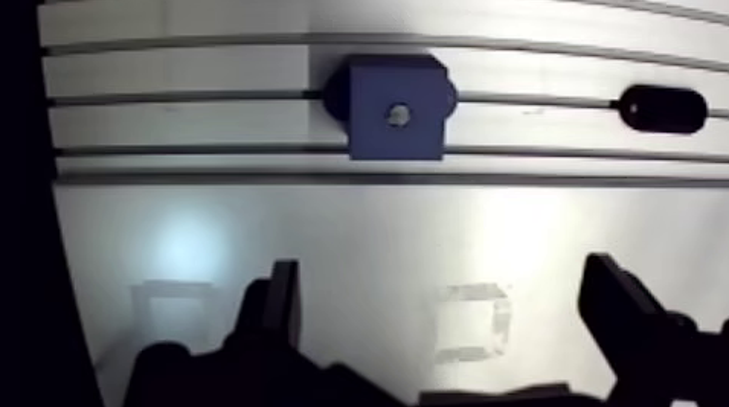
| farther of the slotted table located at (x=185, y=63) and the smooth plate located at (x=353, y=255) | smooth plate |
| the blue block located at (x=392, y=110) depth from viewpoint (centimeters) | 45.0 |
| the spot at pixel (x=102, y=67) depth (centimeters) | 48.4 |
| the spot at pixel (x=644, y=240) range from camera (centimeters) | 57.4 |
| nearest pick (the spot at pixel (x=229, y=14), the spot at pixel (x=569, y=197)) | spot at pixel (x=229, y=14) |
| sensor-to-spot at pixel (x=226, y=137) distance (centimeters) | 51.9 |
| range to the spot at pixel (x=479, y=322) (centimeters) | 60.2 |
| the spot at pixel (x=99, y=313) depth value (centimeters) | 57.2 |
